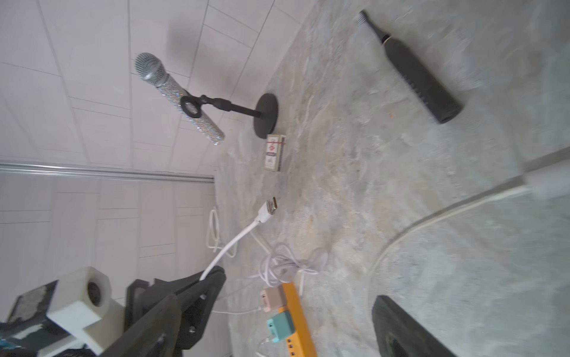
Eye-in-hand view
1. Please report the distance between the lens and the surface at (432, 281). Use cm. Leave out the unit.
24.7
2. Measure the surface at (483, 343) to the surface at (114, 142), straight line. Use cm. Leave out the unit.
93.0
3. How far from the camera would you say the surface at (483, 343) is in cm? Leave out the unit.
21.0
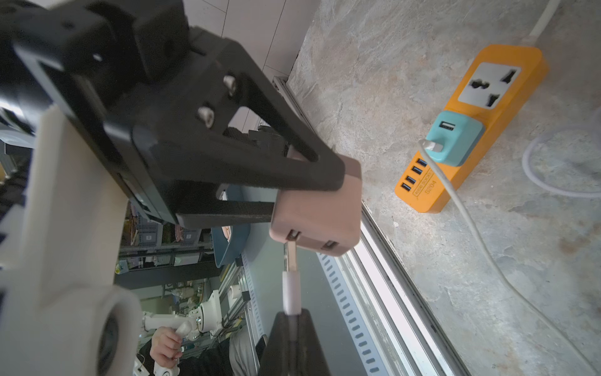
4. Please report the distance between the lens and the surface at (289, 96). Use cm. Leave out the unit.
54.9
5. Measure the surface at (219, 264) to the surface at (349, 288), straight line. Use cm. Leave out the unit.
53.9
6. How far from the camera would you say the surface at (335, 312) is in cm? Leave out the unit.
39.4
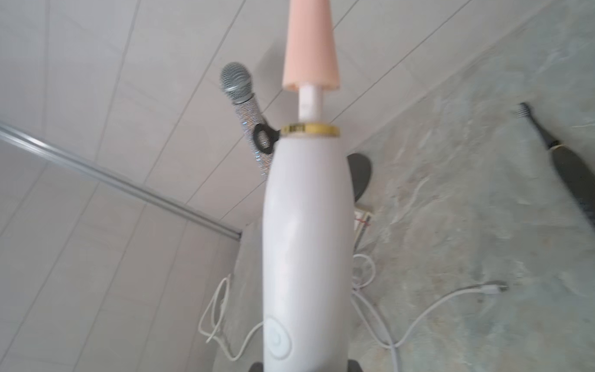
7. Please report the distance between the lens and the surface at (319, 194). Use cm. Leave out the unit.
6.8
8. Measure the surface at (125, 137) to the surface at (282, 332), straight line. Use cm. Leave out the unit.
80.1
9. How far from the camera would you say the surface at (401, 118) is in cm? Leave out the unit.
56.2
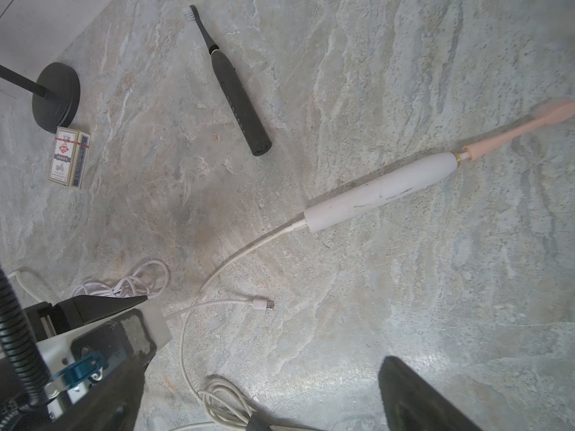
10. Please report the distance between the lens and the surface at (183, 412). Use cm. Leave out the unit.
29.3
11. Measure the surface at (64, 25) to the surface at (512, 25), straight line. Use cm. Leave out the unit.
61.8
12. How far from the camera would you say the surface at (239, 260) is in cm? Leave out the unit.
29.2
